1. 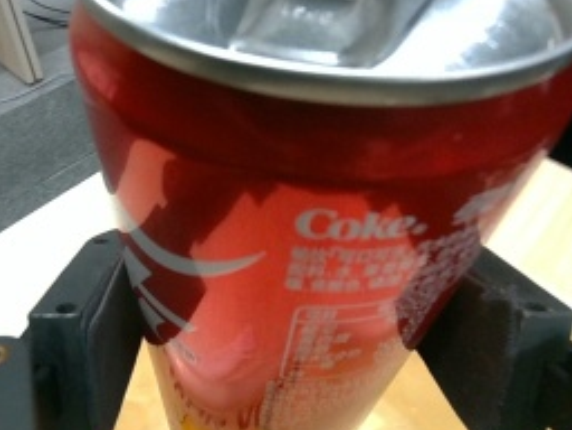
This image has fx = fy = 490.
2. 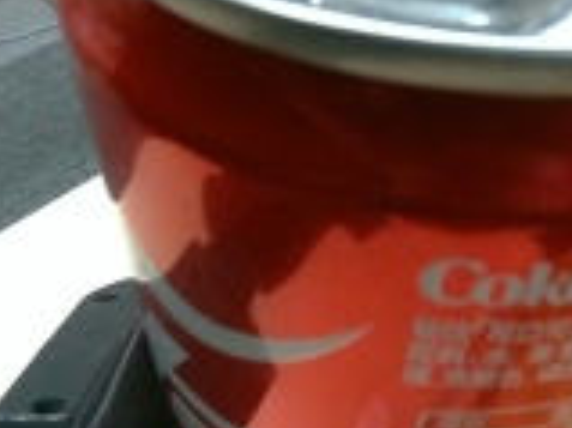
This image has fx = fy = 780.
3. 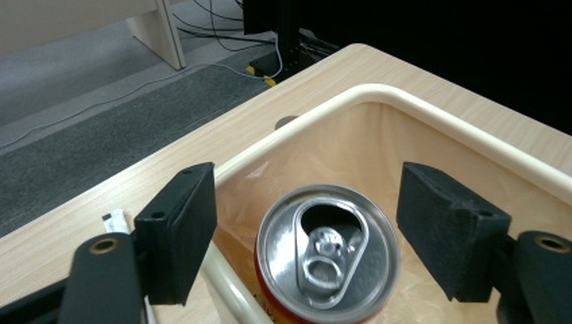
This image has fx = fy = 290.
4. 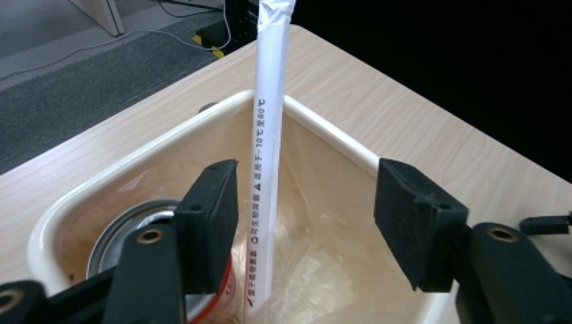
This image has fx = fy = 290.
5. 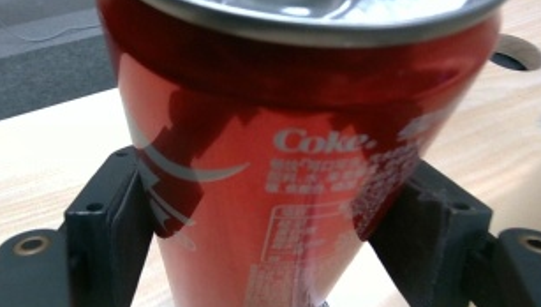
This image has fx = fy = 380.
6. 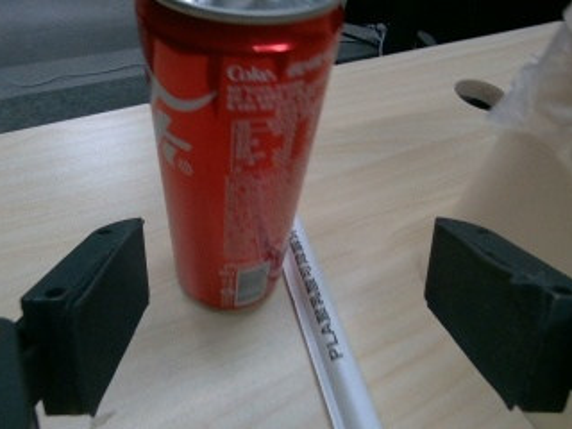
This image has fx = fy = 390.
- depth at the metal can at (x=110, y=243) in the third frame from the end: 120 mm.
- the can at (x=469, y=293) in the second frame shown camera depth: 47 mm.
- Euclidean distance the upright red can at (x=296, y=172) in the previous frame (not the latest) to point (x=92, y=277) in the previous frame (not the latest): 45 mm.
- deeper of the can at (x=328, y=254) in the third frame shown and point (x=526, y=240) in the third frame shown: The can at (x=328, y=254) in the third frame shown.
